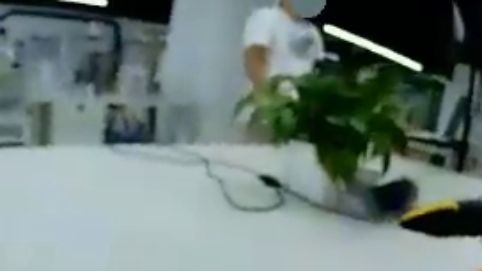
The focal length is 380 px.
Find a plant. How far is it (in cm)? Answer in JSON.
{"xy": [344, 112], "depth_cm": 73.5}
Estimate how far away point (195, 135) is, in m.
3.067
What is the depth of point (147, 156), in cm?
102.0
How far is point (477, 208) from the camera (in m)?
0.241
